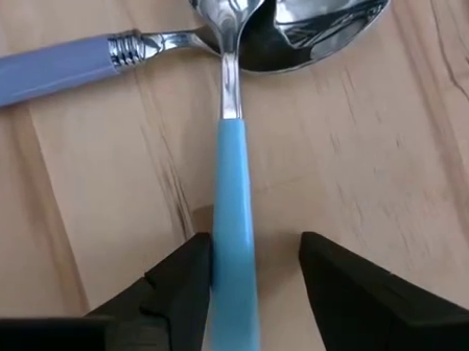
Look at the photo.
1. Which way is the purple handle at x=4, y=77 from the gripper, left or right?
left
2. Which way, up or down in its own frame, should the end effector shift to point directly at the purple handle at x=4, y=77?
up
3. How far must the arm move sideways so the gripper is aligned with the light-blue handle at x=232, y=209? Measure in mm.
left: 10
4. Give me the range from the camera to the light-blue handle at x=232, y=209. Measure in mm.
96
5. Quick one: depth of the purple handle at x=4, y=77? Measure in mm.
103
